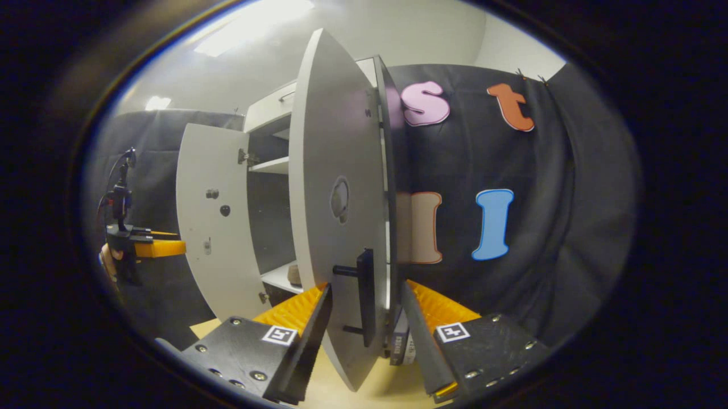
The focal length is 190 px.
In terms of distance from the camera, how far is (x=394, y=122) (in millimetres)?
354

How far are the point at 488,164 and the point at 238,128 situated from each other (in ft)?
3.72

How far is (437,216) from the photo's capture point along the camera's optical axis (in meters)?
0.55

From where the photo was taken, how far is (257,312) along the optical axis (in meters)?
0.50

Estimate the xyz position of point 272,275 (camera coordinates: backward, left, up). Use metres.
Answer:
(-0.588, 0.357, -0.289)

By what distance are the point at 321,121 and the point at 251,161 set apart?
56.1cm

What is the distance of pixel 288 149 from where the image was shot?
2.437 ft

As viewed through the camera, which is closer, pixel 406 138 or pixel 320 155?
pixel 320 155

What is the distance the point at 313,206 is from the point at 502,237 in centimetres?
61.5

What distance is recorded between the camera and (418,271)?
587mm

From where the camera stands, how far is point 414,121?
1.744 feet

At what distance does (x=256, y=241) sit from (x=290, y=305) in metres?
0.60

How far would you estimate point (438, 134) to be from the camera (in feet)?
1.67

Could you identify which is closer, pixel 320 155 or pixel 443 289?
pixel 320 155

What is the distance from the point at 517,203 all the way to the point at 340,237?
23.67 inches

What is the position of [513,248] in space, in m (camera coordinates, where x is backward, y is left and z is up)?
(-0.471, -0.522, -0.157)

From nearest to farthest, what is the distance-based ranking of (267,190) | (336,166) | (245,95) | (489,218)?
(336,166), (489,218), (267,190), (245,95)

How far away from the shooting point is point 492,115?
0.43 meters

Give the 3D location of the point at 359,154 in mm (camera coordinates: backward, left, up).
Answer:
(-226, 8, 80)

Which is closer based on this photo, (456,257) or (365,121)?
(365,121)

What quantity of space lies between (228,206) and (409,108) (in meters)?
0.71

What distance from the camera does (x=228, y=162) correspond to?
0.45 metres

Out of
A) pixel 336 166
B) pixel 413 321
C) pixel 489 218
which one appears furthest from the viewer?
pixel 489 218
